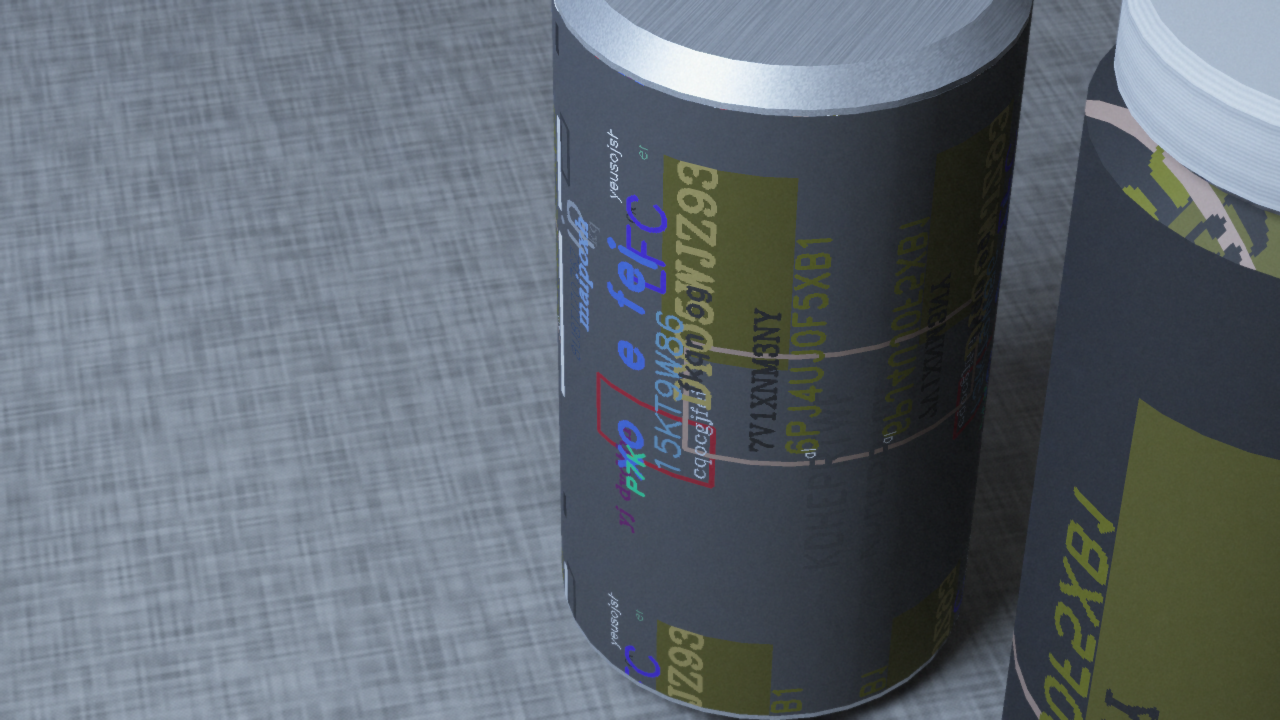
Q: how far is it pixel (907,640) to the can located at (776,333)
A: 7.2 centimetres
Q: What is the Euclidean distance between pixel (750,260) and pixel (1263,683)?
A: 8.7 centimetres
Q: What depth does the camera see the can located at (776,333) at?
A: 35.9 centimetres
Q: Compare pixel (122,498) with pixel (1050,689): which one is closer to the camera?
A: Pixel (1050,689)
